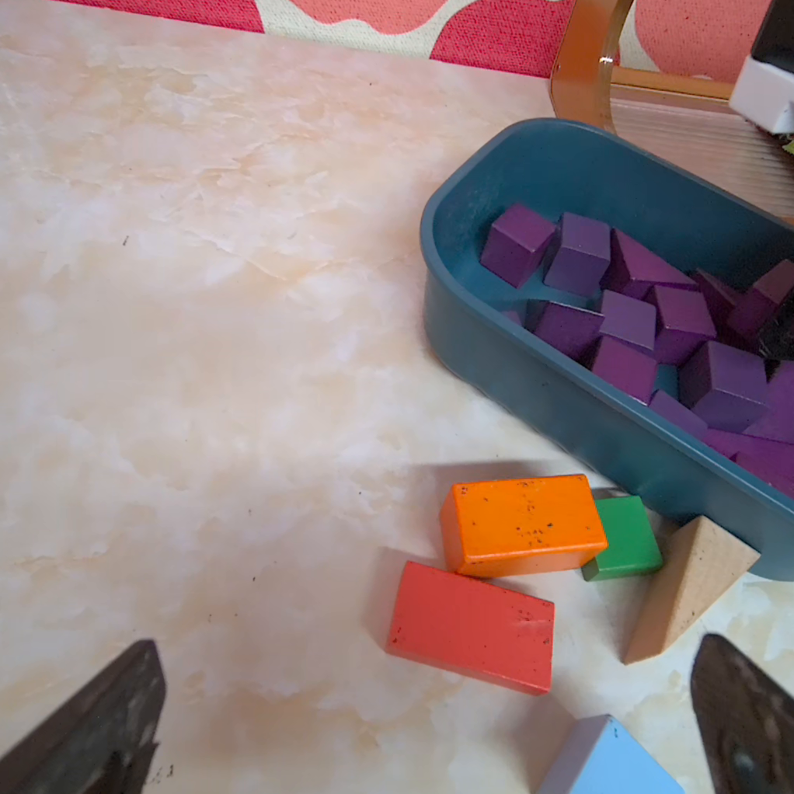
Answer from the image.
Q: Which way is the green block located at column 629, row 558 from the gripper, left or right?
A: Right
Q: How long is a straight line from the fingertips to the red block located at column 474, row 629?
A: Approximately 10.6cm
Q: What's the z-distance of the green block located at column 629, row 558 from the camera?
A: Approximately 21.5cm
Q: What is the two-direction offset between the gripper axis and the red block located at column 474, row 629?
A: 1.9cm to the right; 8.0cm down
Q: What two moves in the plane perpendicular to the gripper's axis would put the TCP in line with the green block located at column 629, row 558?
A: 8.6cm to the right; 7.6cm down
